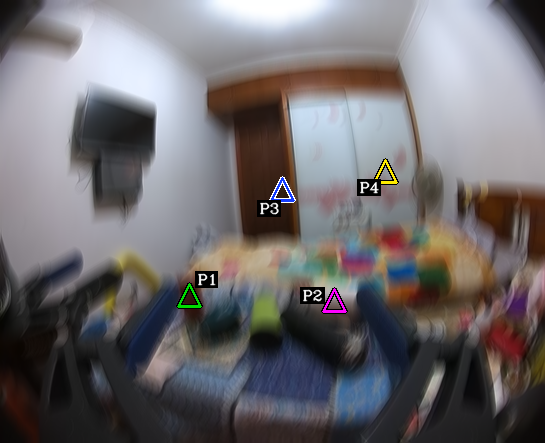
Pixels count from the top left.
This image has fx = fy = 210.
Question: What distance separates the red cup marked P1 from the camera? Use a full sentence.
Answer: The estimated depth of the red cup marked P1 from the camera is 473 mm.

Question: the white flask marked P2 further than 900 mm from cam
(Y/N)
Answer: N

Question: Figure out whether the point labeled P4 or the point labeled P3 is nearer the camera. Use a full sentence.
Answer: Of the point labeled P4 and the point labeled P3, the one nearer the lens is the point labeled P4.

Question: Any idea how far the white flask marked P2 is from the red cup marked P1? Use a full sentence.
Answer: The distance of the white flask marked P2 from the red cup marked P1 is about 342 mm.

